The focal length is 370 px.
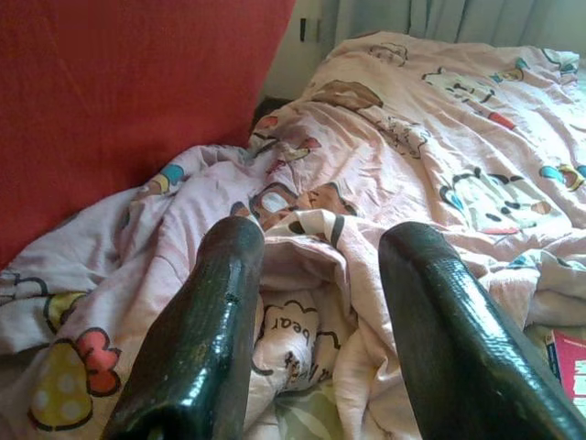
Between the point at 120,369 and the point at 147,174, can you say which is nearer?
the point at 120,369

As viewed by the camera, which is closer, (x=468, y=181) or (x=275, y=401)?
(x=275, y=401)

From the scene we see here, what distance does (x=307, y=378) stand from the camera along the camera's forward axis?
0.357 metres

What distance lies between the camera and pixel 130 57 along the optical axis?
0.365 meters

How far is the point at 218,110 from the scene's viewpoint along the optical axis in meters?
0.611

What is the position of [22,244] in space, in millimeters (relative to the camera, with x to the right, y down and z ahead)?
(-280, 23, 381)

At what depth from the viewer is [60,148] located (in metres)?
0.358

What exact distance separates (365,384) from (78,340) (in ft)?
0.830

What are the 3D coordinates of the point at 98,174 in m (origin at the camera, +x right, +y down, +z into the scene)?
(-0.232, -0.055, 0.437)

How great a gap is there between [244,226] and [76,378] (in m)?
0.295

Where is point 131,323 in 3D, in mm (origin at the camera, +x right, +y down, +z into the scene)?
(-142, 88, 320)

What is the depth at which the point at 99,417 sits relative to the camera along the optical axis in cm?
29.3

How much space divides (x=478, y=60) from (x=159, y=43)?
103.4 centimetres

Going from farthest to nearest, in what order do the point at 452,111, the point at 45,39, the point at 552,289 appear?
the point at 452,111 > the point at 552,289 > the point at 45,39

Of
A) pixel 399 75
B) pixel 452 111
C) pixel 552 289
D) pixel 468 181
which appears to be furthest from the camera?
pixel 399 75

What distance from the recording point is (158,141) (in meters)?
0.508

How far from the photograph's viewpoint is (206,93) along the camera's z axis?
0.542 metres

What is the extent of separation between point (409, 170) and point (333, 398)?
0.431m

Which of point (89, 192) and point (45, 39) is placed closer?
point (45, 39)

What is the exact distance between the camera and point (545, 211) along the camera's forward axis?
1.916ft

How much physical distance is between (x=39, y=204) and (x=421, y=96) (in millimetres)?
826

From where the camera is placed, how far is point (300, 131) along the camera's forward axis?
2.475 feet

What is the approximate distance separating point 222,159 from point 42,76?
395mm
